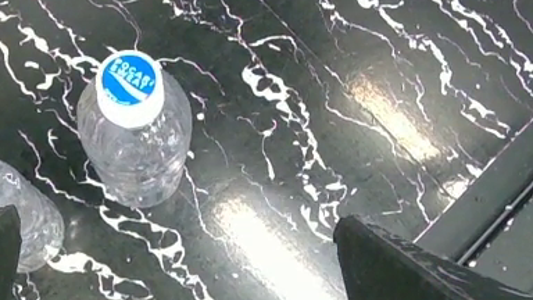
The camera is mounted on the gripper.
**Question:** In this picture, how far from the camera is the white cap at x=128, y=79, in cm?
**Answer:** About 24.0 centimetres from the camera.

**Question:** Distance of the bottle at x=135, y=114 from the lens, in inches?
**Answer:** 9.7 inches or so.

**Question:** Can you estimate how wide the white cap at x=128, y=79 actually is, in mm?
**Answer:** Around 29 millimetres across.

